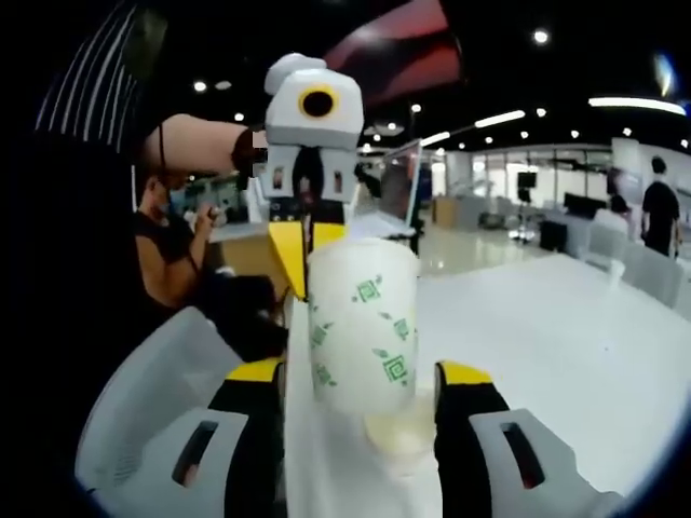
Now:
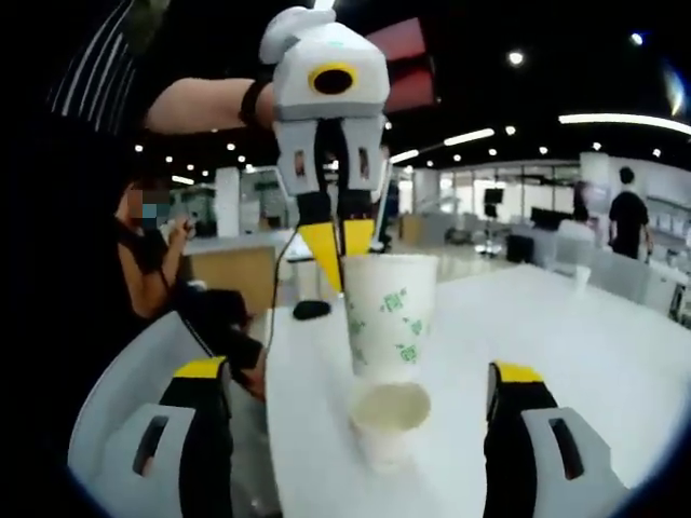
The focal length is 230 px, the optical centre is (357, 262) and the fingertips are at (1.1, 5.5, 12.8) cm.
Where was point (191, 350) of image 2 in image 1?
[209, 344]
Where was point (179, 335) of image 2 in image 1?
[195, 331]
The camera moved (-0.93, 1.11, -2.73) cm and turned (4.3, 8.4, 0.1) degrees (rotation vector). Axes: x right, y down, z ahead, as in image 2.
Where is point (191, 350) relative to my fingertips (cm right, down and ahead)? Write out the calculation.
In image 1: (209, 344)
Lens distortion: too large to triangulate
Estimated depth ≈ 22.9 cm
Right of the camera ≈ -22.0 cm
Down from the camera ≈ 11.6 cm
Offset = (right, down, depth) - fingertips = (-22.0, 11.6, 22.9) - (1.1, 5.5, 12.8) = (-23.1, 6.1, 10.1) cm
Between the fingers? no
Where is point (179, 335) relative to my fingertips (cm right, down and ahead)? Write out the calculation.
In image 1: (195, 331)
Lens distortion: too large to triangulate
Estimated depth ≈ 22.0 cm
Right of the camera ≈ -23.0 cm
Down from the camera ≈ 9.4 cm
Offset = (right, down, depth) - fingertips = (-23.0, 9.4, 22.0) - (1.1, 5.5, 12.8) = (-24.1, 3.9, 9.2) cm
Between the fingers? no
